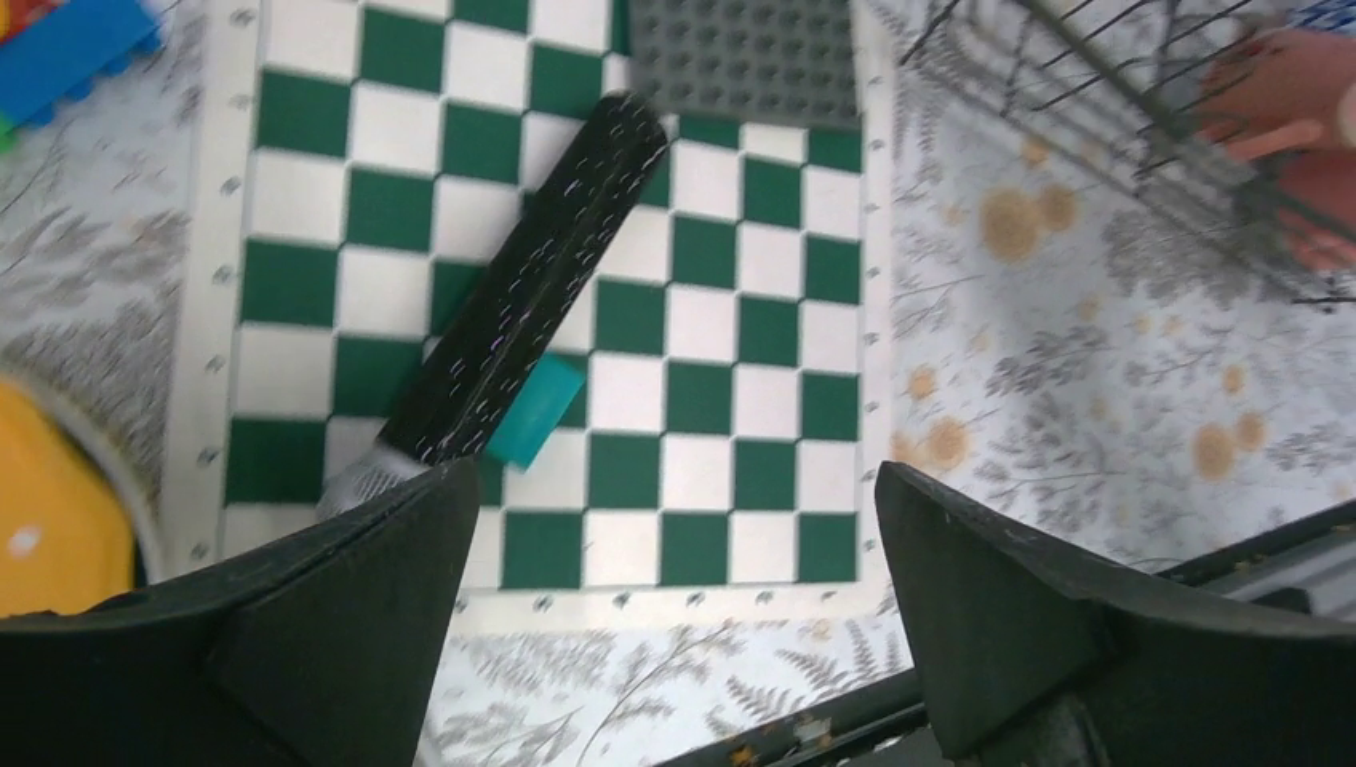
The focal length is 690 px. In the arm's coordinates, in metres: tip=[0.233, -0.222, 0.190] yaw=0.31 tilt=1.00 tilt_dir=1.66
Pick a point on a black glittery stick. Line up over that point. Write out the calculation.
Black glittery stick: at (482, 360)
Spot straight below the gripper: (546, 464)
Offset right in the image ≈ -0.032 m
Offset up in the image ≈ 0.042 m
Image right, in the arm's axes = (cos(yaw), sin(yaw)) = (cos(0.31), sin(0.31)) = (0.952, 0.305)
Image up, in the arm's axes = (-sin(yaw), cos(yaw)) = (-0.305, 0.952)
Move = offset right × image right + offset up × image up = -0.032 × (0.952, 0.305) + 0.042 × (-0.305, 0.952) = (-0.043, 0.030) m
New position = tip + move = (0.233, -0.222) + (-0.043, 0.030) = (0.190, -0.192) m
Distance to move = √((-0.043)² + 0.030²) = 0.052 m
Lined up already (within 0.02 m)? 0.052 ≥ 0.02, so no
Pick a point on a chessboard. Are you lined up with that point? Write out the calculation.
Chessboard: at (397, 107)
Spot straight below the gripper: (546, 464)
Offset right in the image ≈ -0.070 m
Offset up in the image ≈ 0.158 m
Image right, in the arm's axes = (cos(yaw), sin(yaw)) = (cos(0.31), sin(0.31)) = (0.952, 0.305)
Image up, in the arm's axes = (-sin(yaw), cos(yaw)) = (-0.305, 0.952)
Move = offset right × image right + offset up × image up = -0.070 × (0.952, 0.305) + 0.158 × (-0.305, 0.952) = (-0.115, 0.129) m
New position = tip + move = (0.233, -0.222) + (-0.115, 0.129) = (0.118, -0.093) m
Distance to move = √((-0.115)² + 0.129²) = 0.173 m
Lined up (within 0.02 m)? 0.173 ≥ 0.02, so no
